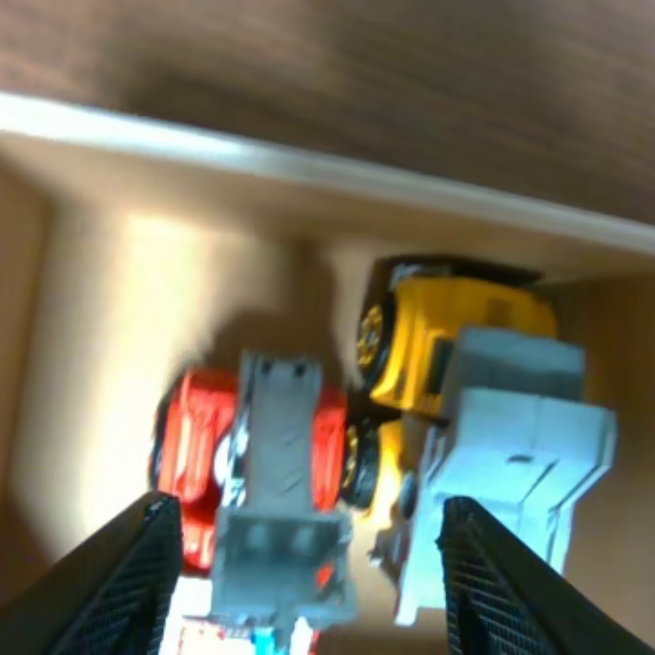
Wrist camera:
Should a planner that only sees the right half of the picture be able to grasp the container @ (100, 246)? No.
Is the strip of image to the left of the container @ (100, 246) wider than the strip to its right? No.
